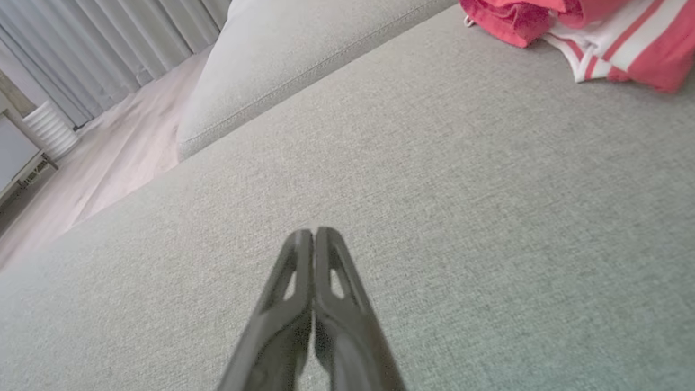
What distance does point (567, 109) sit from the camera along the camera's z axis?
9.16 inches

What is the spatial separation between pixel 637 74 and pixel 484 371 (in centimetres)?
15.0

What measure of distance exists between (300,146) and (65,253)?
286 mm

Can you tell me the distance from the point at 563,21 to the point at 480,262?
0.154 metres

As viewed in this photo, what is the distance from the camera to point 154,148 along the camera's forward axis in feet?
6.837

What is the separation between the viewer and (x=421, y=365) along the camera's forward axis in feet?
0.560

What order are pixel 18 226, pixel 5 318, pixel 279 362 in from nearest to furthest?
pixel 279 362 < pixel 5 318 < pixel 18 226

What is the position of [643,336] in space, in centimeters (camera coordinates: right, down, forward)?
(9.5, 4.6, 14.7)

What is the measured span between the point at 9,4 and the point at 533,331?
14.786 ft

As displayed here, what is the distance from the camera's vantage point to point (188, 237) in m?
0.309

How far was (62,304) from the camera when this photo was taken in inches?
13.04

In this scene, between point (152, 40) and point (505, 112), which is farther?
point (152, 40)

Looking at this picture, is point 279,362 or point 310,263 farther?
point 310,263

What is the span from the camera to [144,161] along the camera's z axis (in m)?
1.991

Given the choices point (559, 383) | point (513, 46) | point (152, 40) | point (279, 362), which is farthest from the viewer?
point (152, 40)

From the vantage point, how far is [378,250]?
0.218 m

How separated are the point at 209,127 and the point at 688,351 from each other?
65.0 centimetres

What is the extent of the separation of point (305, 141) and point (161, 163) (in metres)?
1.701

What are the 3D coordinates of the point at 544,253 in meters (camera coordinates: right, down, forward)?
(0.078, 0.023, 0.181)

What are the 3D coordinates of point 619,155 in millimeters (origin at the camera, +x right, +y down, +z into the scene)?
(117, -17, 199)

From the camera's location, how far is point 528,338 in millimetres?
162

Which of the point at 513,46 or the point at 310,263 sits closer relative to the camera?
the point at 310,263

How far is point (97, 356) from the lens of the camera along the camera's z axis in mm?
259
